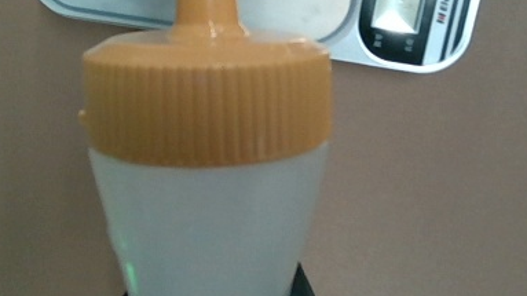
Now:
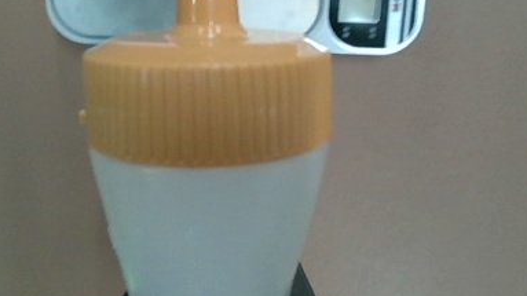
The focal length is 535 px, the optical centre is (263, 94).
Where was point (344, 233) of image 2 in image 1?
[345, 277]
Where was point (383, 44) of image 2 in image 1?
[420, 60]
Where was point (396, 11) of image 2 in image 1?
[441, 23]
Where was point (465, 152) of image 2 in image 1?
[499, 200]
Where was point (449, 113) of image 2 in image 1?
[486, 152]
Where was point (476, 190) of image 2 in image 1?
[507, 247]
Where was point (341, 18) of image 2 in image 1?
[375, 23]
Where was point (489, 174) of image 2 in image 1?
[524, 229]
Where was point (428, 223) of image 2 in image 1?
[445, 279]
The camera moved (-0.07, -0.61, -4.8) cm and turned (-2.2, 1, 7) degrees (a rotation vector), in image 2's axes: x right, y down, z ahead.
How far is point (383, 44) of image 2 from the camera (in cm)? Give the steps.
In image 1: (420, 60)
Lens distortion: small
Without the rotation = (420, 60) rotated by (2.2, -1, -7) degrees = (404, 21)
Disparity in y = 21 - 44 = -23 px
Pixels from centre = 21 - 94 = -73 px
Depth = (focal length * move down - pixels from centre * move ahead) / disparity = (535 * (-0.61) - (-73) * (-4.8)) / (-23) = (-326.35 - 350.4) / (-23) = -676.75 / (-23) = 29.4 cm
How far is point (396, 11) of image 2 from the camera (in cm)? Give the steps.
In image 1: (441, 23)
Lens distortion: small
Without the rotation = (441, 23) rotated by (2.2, -1, -7) degrees = (421, -18)
Disparity in y = -18 - 11 = -29 px
Pixels from centre = -18 - 94 = -112 px
Depth = (focal length * move down - pixels from centre * move ahead) / disparity = (535 * (-0.61) - (-112) * (-4.8)) / (-29) = (-326.35 - 537.6) / (-29) = -863.95 / (-29) = 29.8 cm
